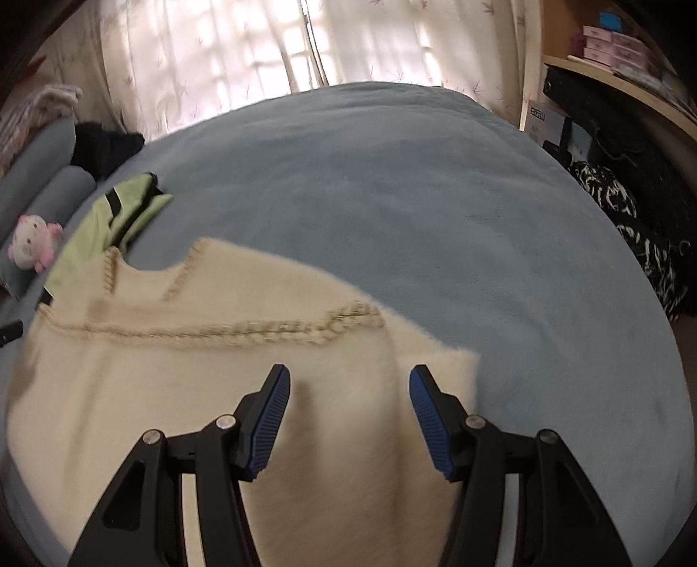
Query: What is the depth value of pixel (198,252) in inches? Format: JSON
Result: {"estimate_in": 9.1}
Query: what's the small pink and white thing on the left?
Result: a plush toy
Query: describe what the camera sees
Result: A two-fingered gripper is over a cream garment with braided trim lying on a blue-grey bed, with a curtained window behind and shelves on the right.
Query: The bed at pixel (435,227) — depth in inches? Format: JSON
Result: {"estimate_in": 9.6}
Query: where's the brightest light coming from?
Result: the curtained window at the back
